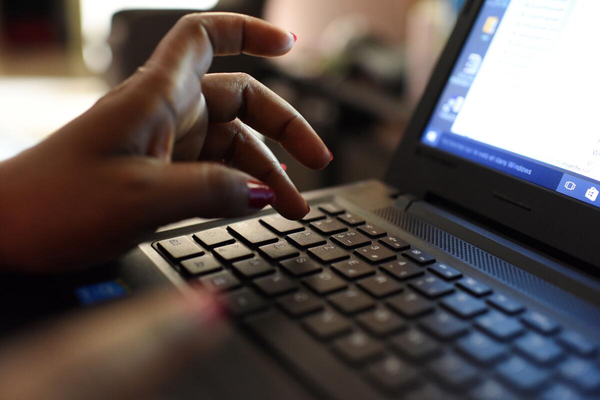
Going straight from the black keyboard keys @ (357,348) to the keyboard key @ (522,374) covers 51mm.
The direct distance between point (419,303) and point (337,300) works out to 29mm.
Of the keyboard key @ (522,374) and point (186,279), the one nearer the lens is the keyboard key @ (522,374).
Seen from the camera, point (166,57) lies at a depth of 282mm.
